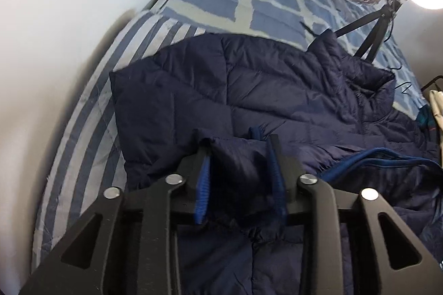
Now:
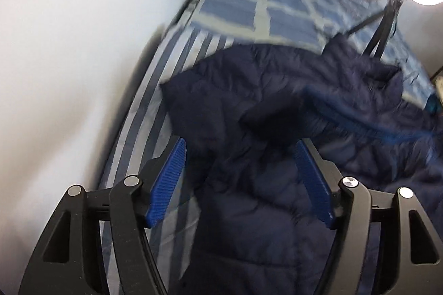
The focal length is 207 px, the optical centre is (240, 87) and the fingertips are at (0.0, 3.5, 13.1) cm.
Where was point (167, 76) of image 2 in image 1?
[124, 64]
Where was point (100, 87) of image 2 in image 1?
[52, 69]
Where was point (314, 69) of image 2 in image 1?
[295, 68]
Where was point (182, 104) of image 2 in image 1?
[130, 97]
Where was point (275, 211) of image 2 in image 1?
[229, 235]
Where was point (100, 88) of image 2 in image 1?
[52, 70]
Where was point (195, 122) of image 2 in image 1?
[141, 119]
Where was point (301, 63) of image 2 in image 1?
[280, 61]
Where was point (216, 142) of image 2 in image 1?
[161, 145]
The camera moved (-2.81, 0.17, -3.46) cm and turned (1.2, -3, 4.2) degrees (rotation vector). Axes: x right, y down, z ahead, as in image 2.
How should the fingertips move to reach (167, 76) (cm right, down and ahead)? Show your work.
In image 1: (124, 64)
Lens distortion: too large to triangulate
Depth ~ 23.0 cm
Right of the camera ~ -8.5 cm
Down from the camera ~ -1.2 cm
From the fingertips = (right, down, depth) - fingertips = (-8.5, -1.2, 23.0) - (0.0, 3.5, 13.1) = (-8.5, -4.7, 9.9) cm
Between the fingers? no
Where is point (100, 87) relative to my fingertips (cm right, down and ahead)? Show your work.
In image 1: (52, 69)
Lens distortion: too large to triangulate
Depth ~ 16.8 cm
Right of the camera ~ -13.6 cm
Down from the camera ~ 0.0 cm
From the fingertips = (right, down, depth) - fingertips = (-13.6, 0.0, 16.8) - (0.0, 3.5, 13.1) = (-13.6, -3.5, 3.7) cm
Between the fingers? no
